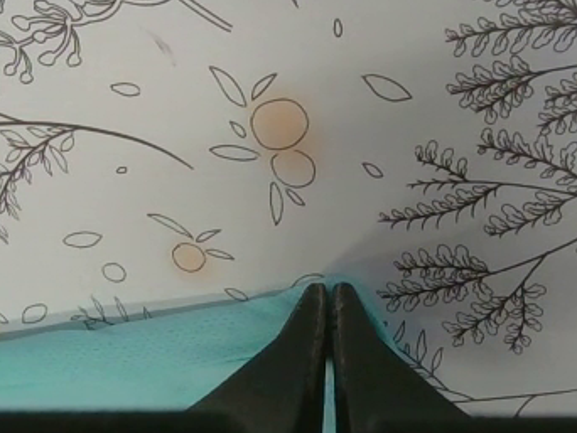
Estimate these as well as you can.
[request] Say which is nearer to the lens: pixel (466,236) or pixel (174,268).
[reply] Pixel (466,236).
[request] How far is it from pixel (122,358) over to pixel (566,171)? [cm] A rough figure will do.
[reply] Roughly 12cm.
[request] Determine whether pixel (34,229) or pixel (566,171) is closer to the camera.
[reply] Pixel (566,171).
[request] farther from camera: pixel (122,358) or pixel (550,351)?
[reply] Pixel (122,358).
